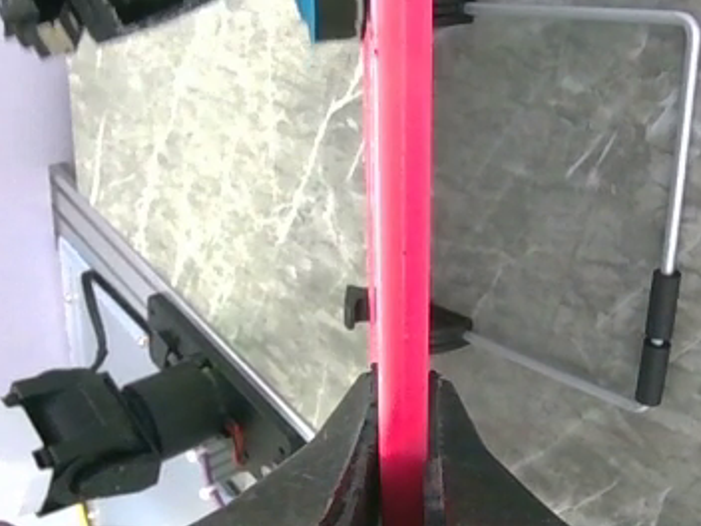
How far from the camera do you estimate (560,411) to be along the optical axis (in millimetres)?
345

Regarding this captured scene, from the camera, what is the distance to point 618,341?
0.31 m

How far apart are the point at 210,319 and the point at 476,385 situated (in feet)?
0.90

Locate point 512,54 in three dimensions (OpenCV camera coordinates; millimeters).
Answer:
(66, -84, 315)

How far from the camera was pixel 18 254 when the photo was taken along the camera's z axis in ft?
2.60

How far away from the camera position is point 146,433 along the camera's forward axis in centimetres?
55.3

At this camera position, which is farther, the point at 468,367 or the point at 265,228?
the point at 265,228

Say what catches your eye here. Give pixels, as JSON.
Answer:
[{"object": "wire stand", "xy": [656, 335]}]

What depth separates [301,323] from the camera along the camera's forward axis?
1.636ft

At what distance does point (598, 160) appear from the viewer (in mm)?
295

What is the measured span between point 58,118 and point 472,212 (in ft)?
1.68

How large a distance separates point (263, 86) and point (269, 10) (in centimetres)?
4.4

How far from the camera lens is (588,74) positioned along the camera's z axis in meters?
0.29

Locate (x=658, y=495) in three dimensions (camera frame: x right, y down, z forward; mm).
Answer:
(129, 97, 313)

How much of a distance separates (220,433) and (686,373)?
1.290ft

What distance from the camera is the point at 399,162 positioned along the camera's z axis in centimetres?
9.0

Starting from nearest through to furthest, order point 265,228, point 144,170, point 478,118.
point 478,118
point 265,228
point 144,170

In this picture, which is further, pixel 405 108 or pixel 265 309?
pixel 265 309
